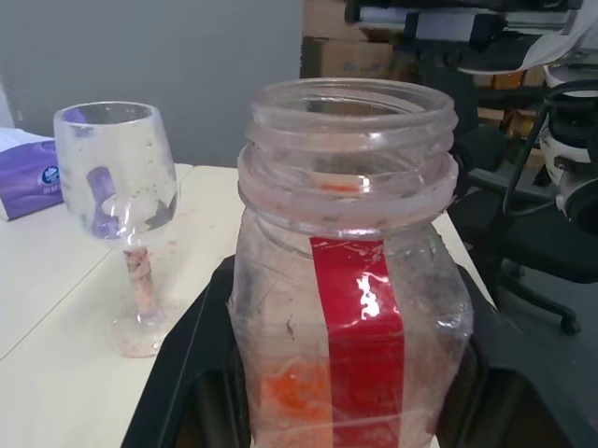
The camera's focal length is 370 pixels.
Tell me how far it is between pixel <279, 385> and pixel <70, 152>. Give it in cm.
It's about 20.0 centimetres.
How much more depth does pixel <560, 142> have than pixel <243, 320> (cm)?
Estimated 22.6 centimetres.
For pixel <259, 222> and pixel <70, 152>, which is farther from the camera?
That's pixel <70, 152>.
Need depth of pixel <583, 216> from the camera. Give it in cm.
It's about 29.5 centimetres away.
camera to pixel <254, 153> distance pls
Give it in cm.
6.4 centimetres.
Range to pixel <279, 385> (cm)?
Maybe 6.2 centimetres.
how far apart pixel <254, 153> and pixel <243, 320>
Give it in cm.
Close to 2.8 centimetres.
